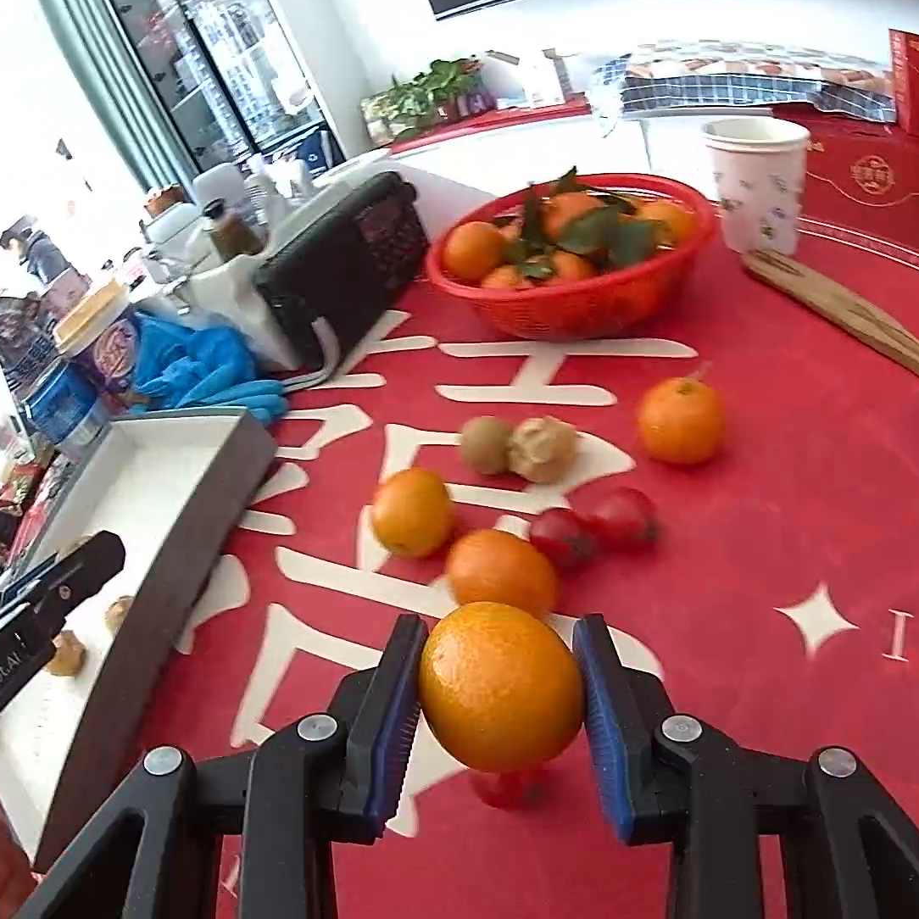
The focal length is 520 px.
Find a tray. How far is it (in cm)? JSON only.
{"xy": [157, 446], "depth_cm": 35.5}
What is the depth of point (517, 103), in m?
1.449
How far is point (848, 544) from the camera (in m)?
0.163
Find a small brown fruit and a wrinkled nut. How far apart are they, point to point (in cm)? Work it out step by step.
Small brown fruit: at (485, 443), depth ≈ 22.2 cm
Wrinkled nut: at (543, 448), depth ≈ 20.7 cm
Gap across the image ≈ 2.4 cm
Depth gap = 22.2 − 20.7 = 1.5 cm
Distance = √(gap across the image² + depth gap²) = √(2.4² + 1.5²) = 2.8 cm
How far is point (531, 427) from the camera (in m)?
0.210
